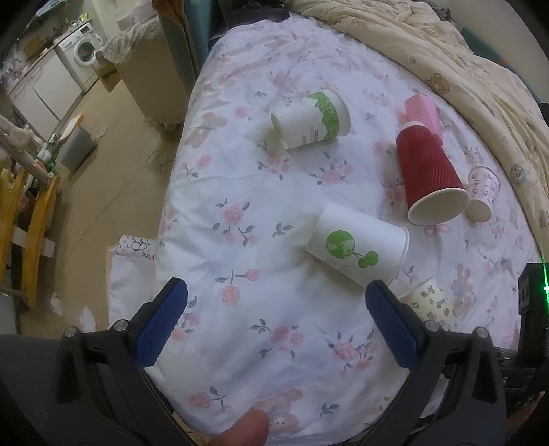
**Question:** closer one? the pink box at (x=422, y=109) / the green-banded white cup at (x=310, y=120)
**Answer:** The green-banded white cup.

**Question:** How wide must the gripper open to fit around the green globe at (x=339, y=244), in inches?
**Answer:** 0.9 in.

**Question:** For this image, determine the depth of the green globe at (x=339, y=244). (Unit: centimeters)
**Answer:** 17.0 cm.

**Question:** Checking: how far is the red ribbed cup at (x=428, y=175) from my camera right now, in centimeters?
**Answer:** 18.8 cm.

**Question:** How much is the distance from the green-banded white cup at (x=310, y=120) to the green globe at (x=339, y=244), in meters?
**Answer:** 0.145 m.

